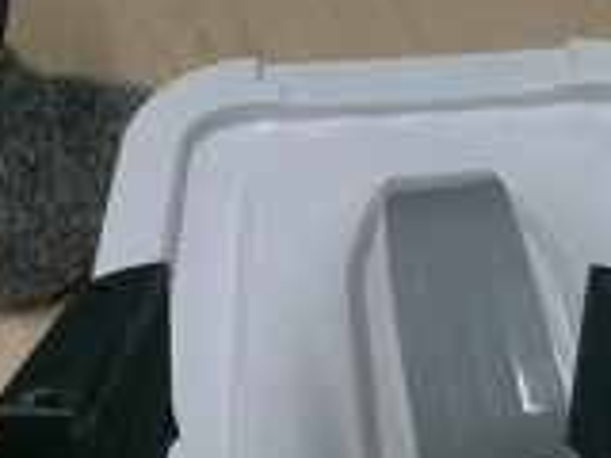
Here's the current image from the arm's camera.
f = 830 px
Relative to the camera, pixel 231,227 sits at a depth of 8 inches.
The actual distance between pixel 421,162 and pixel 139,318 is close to 6 inches.
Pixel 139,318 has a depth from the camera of 3 inches.
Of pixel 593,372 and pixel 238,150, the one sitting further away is pixel 238,150.
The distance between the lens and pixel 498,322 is 6 inches.
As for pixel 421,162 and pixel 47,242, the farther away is pixel 47,242.
